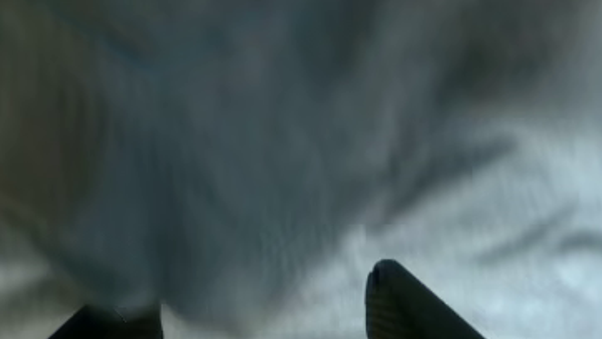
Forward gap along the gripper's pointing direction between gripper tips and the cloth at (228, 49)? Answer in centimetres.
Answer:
1.0 centimetres.
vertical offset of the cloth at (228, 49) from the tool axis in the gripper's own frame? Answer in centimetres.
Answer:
Up by 4.2 centimetres.
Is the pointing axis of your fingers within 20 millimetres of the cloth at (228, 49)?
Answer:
no
